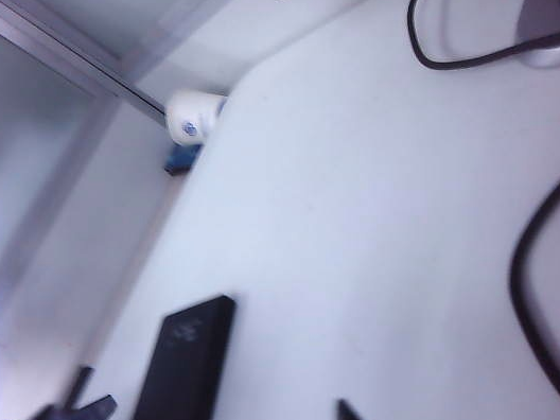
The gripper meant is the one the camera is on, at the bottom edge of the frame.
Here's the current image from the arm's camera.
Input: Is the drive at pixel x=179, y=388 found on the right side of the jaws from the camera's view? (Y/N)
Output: N
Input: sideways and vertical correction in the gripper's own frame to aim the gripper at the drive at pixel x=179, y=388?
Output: 37 mm left, 170 mm down
